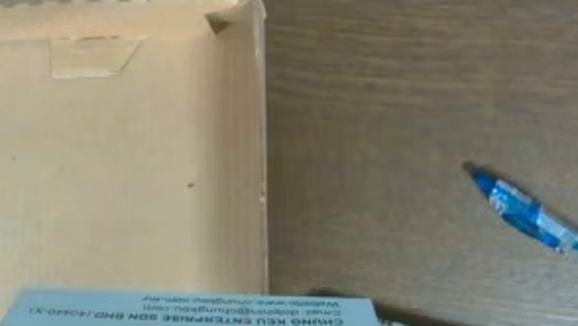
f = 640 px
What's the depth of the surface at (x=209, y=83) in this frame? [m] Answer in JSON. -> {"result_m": 0.237}
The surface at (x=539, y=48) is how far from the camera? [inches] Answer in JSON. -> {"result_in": 13.0}
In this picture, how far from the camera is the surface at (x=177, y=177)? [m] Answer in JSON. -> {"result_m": 0.241}
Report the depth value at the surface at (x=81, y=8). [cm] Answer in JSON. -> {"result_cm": 20.9}
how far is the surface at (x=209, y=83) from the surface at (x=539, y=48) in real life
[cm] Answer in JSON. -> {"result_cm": 17.9}
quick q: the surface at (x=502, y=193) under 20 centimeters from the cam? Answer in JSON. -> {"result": false}
